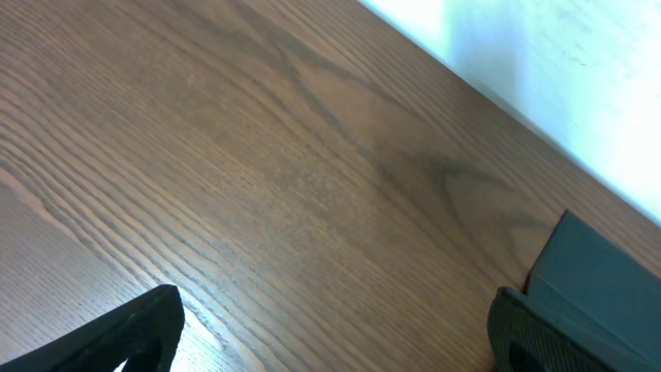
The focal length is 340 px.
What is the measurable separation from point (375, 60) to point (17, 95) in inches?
13.47

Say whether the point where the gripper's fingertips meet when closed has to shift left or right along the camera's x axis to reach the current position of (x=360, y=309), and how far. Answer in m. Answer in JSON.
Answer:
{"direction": "right", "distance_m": 0.028}

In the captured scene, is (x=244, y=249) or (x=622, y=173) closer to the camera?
(x=244, y=249)

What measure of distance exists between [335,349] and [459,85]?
29.4cm

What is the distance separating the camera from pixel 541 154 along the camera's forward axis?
14.01 inches

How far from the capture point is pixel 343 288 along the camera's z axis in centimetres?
31.2

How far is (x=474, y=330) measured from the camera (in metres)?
0.32

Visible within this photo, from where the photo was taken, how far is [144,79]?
321 mm

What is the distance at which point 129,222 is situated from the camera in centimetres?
30.1

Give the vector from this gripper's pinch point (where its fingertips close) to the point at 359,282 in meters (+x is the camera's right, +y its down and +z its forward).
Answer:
(0.027, 0.056, 0.220)

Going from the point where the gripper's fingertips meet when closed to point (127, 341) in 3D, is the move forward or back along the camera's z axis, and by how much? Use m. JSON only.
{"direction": "back", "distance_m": 0.023}

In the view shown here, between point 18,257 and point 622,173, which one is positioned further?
point 622,173

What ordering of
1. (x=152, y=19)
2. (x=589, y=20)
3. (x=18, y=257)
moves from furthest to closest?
(x=152, y=19), (x=18, y=257), (x=589, y=20)

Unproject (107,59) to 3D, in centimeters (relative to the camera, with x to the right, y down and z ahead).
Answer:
(-21.6, -12.3, 32.0)

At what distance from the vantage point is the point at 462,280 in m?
0.33

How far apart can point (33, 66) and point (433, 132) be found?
1.281ft

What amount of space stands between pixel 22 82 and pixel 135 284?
217 mm

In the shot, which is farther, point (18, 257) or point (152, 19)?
point (152, 19)

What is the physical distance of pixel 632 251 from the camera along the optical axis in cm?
35.1

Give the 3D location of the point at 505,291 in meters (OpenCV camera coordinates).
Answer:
(0.046, 0.028, 0.089)

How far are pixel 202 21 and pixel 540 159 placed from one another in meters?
0.38

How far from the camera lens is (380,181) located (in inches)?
13.06

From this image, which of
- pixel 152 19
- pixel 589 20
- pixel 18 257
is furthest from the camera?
pixel 152 19

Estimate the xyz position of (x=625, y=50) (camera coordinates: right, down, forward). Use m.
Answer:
(0.230, -0.107, 0.261)

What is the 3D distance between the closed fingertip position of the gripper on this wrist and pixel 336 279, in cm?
22.4

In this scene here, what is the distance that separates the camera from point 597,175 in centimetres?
36.7

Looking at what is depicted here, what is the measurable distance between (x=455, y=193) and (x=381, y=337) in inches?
6.18
